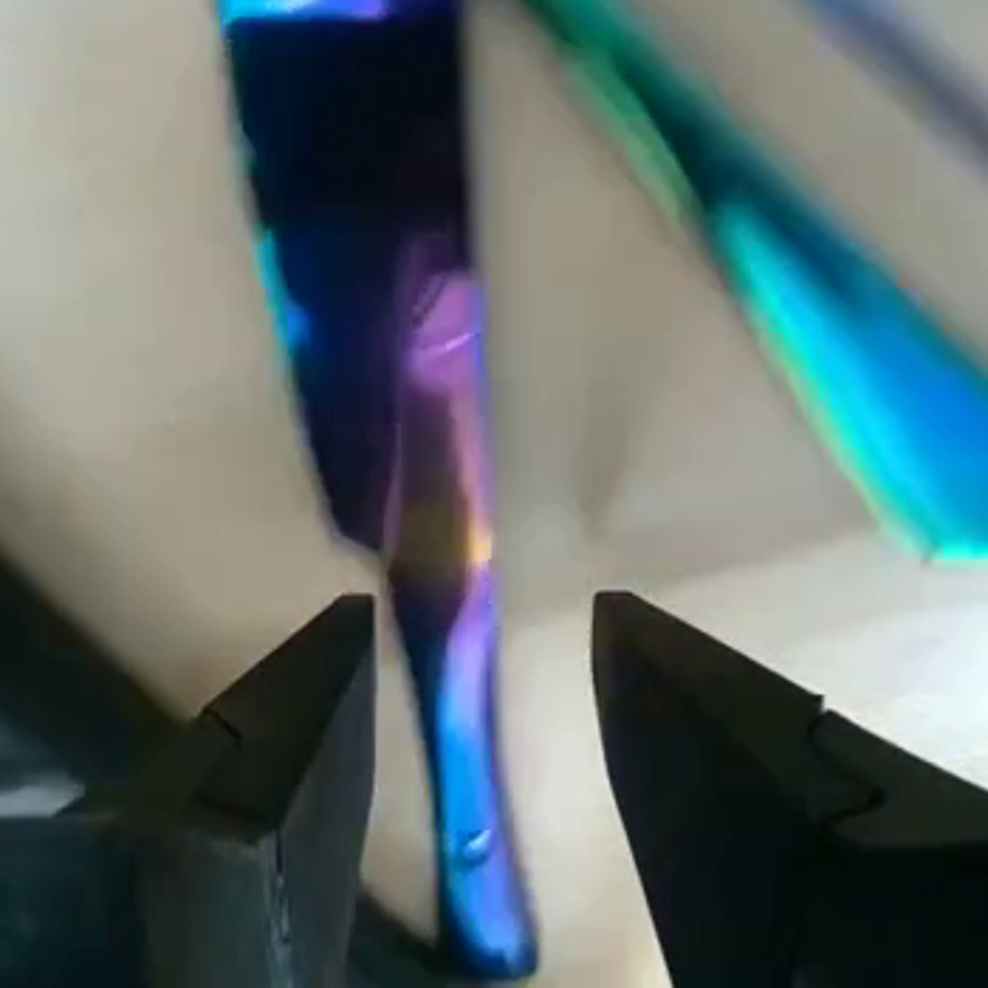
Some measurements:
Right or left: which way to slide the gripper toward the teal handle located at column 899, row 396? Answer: Right
